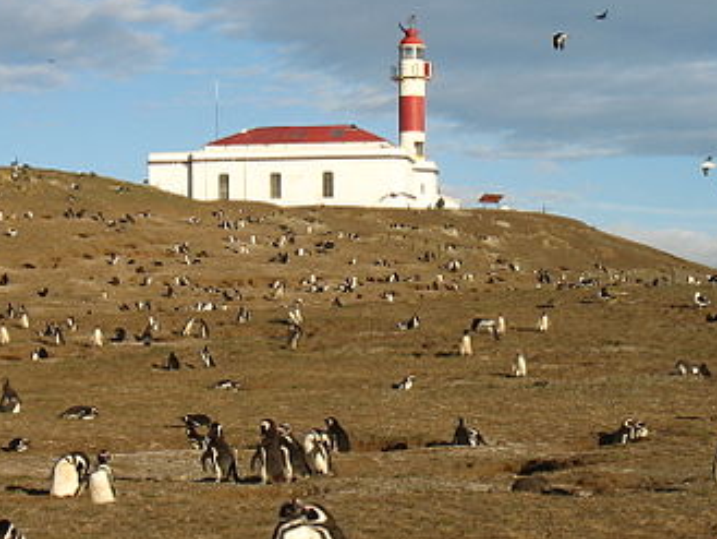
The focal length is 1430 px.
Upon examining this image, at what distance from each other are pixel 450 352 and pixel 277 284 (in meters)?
23.8

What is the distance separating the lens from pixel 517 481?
23.3 meters

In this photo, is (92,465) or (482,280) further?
(482,280)

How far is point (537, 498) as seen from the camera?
21010 millimetres

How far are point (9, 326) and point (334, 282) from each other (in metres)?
19.7

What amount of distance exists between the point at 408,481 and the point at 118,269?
49.9 m

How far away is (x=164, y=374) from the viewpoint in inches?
1725

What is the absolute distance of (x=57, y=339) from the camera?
171 feet

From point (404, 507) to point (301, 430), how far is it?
34.0 feet

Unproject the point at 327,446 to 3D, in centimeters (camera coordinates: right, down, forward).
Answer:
(-53, 308, 2500)

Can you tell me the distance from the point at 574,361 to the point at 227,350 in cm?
1200

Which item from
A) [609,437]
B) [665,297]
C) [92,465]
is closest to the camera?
[92,465]

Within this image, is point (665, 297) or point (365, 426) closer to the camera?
point (365, 426)

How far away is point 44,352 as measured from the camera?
48.7m

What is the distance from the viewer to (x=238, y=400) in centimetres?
3710

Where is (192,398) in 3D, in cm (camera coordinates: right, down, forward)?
(-436, 339, 3782)

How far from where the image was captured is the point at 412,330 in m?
51.5

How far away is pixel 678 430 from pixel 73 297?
1563 inches

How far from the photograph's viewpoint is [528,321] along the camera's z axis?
173ft

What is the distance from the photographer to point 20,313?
57.5m

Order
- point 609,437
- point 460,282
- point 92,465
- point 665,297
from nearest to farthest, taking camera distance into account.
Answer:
point 92,465 < point 609,437 < point 665,297 < point 460,282

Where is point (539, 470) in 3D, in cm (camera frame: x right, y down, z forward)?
(326, 361, 2570)
